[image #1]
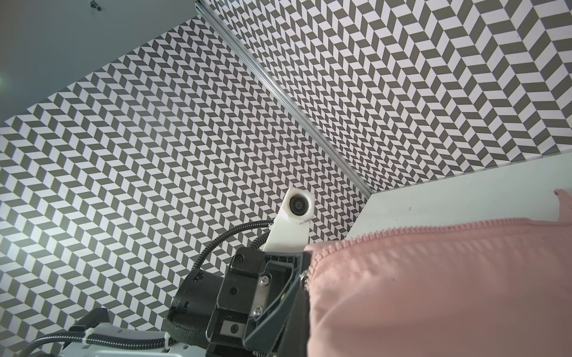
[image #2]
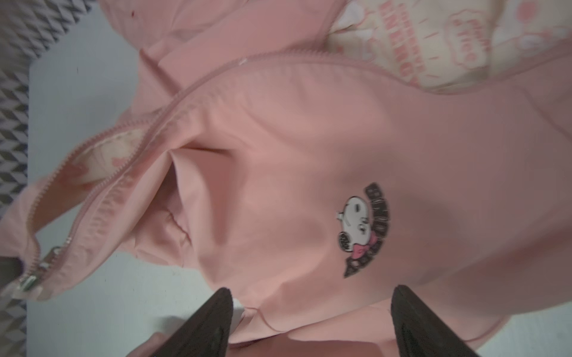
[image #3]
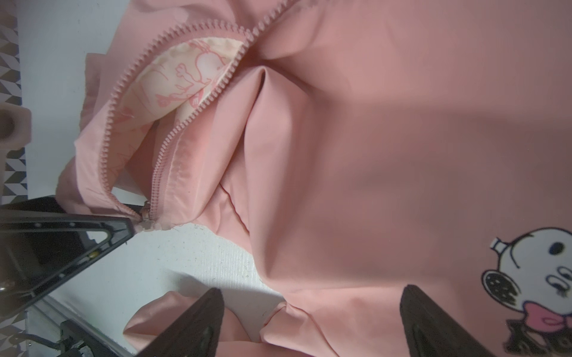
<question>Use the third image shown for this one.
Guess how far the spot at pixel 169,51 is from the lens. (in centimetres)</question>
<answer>12.5 centimetres</answer>
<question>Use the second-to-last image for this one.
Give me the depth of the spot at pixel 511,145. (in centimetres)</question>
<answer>12.2 centimetres</answer>
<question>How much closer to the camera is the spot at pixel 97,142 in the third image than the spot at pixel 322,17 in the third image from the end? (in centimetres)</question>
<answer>38.1 centimetres</answer>
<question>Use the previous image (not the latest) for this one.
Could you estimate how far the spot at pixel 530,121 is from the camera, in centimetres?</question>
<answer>11.7 centimetres</answer>
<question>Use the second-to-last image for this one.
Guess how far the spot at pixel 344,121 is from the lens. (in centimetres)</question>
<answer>14.4 centimetres</answer>
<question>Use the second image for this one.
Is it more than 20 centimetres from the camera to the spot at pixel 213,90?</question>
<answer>no</answer>
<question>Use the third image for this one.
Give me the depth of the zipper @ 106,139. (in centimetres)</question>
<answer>14.0 centimetres</answer>
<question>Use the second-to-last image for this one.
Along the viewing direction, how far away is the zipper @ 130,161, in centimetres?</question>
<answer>15.4 centimetres</answer>
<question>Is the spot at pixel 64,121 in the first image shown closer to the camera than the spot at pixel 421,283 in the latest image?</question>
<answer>no</answer>
